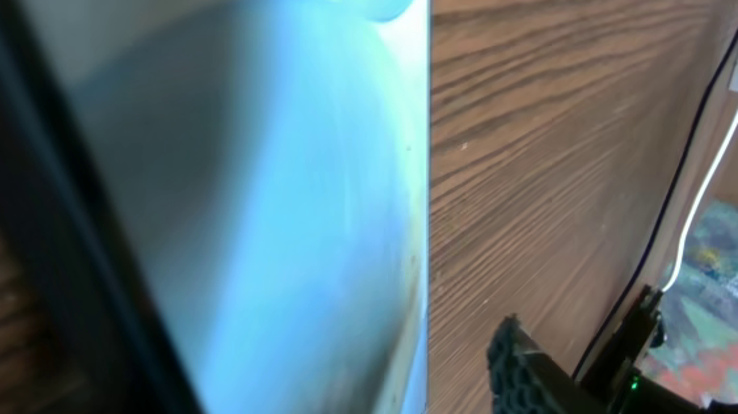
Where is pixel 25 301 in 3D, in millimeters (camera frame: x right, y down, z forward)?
(-45, 12, 57)

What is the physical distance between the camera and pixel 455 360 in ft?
0.551

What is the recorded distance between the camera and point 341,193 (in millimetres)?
81

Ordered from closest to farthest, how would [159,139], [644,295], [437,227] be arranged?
[159,139] < [437,227] < [644,295]

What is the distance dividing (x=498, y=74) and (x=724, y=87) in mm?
417

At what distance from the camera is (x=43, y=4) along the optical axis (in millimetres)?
44

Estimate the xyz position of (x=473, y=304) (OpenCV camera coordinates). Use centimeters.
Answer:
(4.0, 3.7, 16.0)

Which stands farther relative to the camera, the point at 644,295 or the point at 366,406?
the point at 644,295

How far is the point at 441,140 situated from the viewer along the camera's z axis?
108mm

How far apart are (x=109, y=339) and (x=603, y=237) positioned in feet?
0.905

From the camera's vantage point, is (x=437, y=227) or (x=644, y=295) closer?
(x=437, y=227)

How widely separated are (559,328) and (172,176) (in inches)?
10.50

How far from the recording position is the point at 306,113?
0.226ft

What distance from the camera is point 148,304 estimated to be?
0.062 m

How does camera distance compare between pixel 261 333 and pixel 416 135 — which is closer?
pixel 261 333

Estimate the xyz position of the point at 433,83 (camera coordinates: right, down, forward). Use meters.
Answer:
(0.015, -0.029, 0.098)

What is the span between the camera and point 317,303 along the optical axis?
8.6cm

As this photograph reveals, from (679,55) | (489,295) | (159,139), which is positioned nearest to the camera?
(159,139)

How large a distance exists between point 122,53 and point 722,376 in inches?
44.30

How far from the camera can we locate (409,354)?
0.129 m

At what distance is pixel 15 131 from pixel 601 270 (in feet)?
1.055

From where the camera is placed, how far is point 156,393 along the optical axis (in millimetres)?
74

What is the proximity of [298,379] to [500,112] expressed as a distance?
9.0 centimetres
